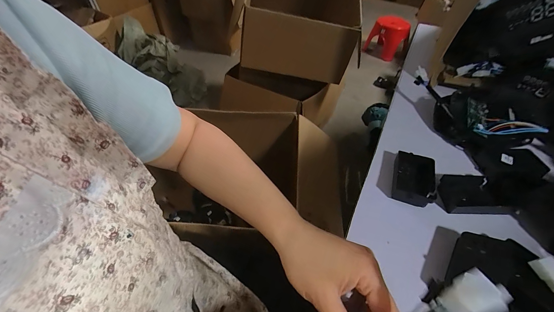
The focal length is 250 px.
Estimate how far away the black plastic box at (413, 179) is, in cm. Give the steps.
Opposite edges: (412, 153), (412, 205)
Real span ≈ 8.2 cm
Span in pixels = 205 - 153 = 52 px
Distance from the camera = focal length × real span / span in pixels = 250 × 8.2 / 52 = 39.4 cm
